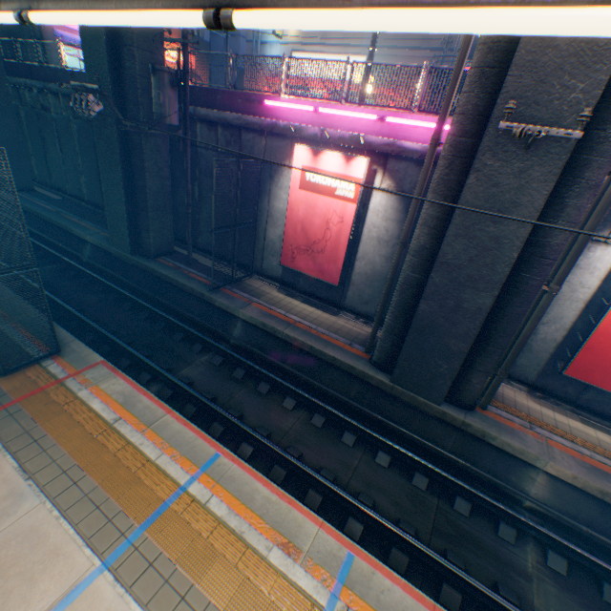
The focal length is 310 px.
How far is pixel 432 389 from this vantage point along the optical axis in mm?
8539

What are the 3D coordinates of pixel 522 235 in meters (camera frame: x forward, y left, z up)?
(6.31, -4.49, 1.45)

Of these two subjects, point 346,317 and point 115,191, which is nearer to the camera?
point 346,317

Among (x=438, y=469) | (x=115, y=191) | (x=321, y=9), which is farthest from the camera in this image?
(x=115, y=191)

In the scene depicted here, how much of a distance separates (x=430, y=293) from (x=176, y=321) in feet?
29.5

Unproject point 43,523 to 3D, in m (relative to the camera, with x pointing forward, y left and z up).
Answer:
(4.81, 4.13, -3.44)

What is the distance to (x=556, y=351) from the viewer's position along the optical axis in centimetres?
905

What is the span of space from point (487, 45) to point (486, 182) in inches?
100

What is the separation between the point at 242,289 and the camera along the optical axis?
1283 cm

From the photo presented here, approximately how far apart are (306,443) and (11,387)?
23.2ft

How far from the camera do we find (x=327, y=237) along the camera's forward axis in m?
10.9

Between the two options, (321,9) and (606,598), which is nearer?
(321,9)

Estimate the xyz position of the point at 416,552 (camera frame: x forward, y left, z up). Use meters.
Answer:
(6.29, -2.29, -5.08)

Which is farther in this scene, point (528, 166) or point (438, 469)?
point (438, 469)

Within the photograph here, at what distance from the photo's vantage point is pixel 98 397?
278 inches

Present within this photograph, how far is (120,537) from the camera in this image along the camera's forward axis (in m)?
4.84

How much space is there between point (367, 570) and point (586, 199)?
25.9 feet

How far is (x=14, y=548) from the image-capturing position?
450 cm

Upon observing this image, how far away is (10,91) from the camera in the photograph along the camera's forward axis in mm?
17750

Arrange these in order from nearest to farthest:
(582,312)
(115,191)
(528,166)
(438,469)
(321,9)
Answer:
1. (321,9)
2. (528,166)
3. (438,469)
4. (582,312)
5. (115,191)

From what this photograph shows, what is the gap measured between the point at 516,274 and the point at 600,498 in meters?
5.79

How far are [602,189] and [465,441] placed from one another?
6780 millimetres

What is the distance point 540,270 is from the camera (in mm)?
6703
